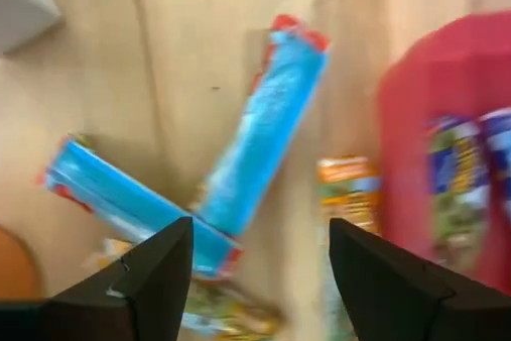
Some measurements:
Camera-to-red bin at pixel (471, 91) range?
Approx. 18.7 centimeters
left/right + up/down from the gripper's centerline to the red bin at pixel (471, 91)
12.8 centimeters right / 3.7 centimeters up
